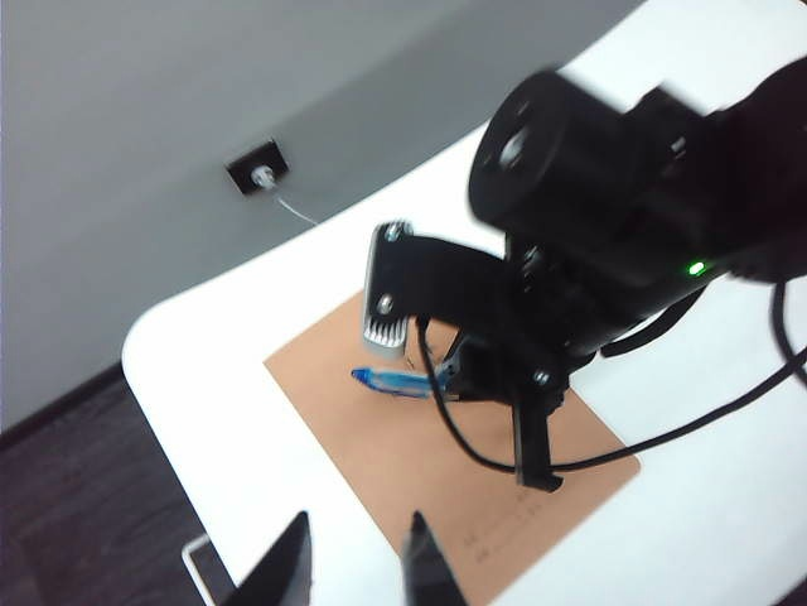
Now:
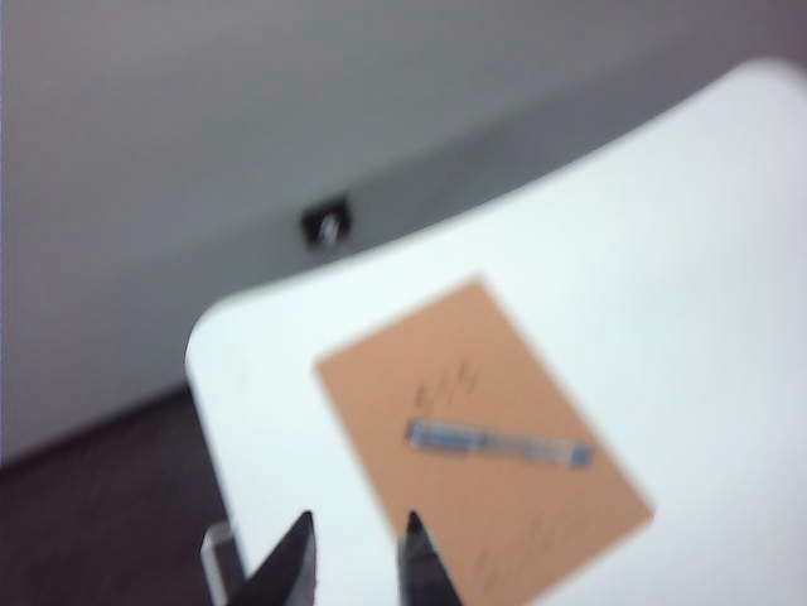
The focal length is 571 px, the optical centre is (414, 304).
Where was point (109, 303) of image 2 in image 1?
[36, 289]
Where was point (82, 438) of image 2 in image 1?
[47, 420]
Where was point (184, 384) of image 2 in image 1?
hidden
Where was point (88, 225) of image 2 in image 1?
out of view
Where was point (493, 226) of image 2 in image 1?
[440, 175]
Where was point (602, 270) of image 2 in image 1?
hidden
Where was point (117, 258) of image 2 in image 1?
[32, 242]
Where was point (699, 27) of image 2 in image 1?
out of view
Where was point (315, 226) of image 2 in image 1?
[247, 171]
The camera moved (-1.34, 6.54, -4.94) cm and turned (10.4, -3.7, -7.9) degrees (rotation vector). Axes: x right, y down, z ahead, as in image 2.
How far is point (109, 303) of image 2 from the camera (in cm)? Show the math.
In image 1: (36, 289)
Lens distortion: small
Without the rotation = (36, 289) rotated by (-10.4, 3.7, 7.9) degrees = (84, 344)
Disparity in y = 344 - 303 = 41 px
Pixels from centre = 344 - 304 = 40 px
Depth = (focal length * move down - pixels from centre * move ahead) / disparity = (571 * 6.54 - 40 * (-4.94)) / 41 = (3734.34 - (-197.6)) / 41 = 3931.94 / 41 = 95.9 cm
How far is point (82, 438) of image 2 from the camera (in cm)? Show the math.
In image 1: (47, 420)
Lens distortion: small
Without the rotation = (47, 420) rotated by (-10.4, 3.7, 7.9) degrees = (62, 475)
Disparity in y = 475 - 438 = 37 px
Pixels from centre = 475 - 304 = 171 px
Depth = (focal length * move down - pixels from centre * move ahead) / disparity = (571 * 6.54 - 171 * (-4.94)) / 37 = (3734.34 - (-844.74)) / 37 = 4579.08 / 37 = 123.8 cm
